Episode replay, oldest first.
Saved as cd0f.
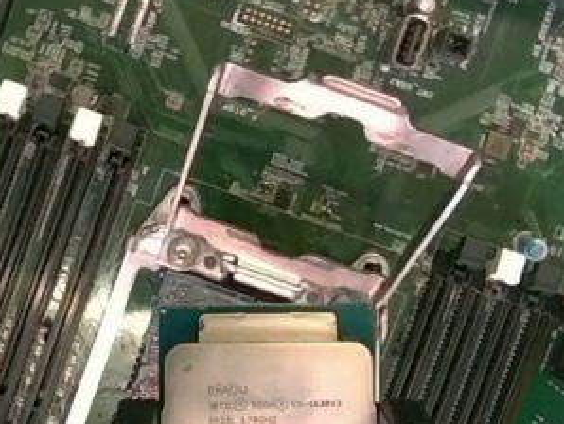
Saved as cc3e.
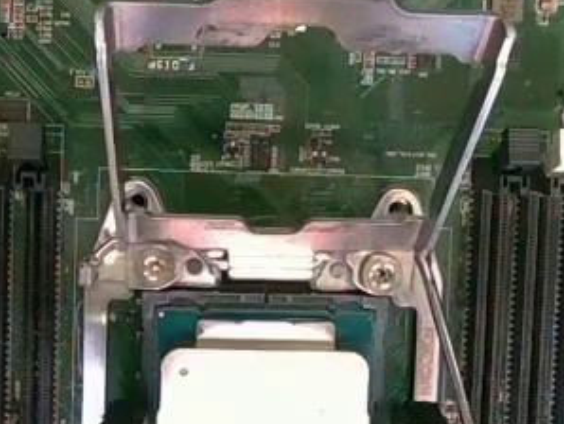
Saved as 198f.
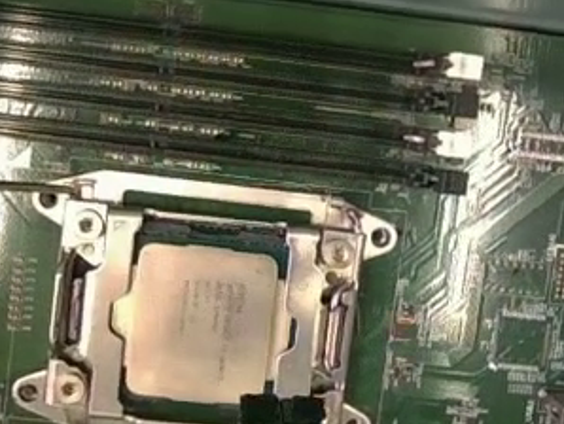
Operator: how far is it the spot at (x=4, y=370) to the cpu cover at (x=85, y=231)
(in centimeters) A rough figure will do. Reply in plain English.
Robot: Approximately 5 centimeters.
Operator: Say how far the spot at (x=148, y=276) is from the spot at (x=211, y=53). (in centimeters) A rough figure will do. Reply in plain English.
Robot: That's roughly 6 centimeters.
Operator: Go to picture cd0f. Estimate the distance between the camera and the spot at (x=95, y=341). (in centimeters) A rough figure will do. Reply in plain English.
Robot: Estimated at 21 centimeters.
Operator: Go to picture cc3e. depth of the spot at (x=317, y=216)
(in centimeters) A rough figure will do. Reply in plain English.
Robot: Looks like 16 centimeters.
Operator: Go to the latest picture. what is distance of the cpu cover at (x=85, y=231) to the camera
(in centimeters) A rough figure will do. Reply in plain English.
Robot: I'd say 20 centimeters.
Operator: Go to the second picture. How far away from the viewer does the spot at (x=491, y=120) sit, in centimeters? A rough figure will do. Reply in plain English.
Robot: I'd say 16 centimeters.
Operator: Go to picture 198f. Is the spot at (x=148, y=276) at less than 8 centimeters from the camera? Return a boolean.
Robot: False
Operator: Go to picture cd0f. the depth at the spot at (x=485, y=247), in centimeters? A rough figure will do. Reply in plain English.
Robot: I'd say 20 centimeters.
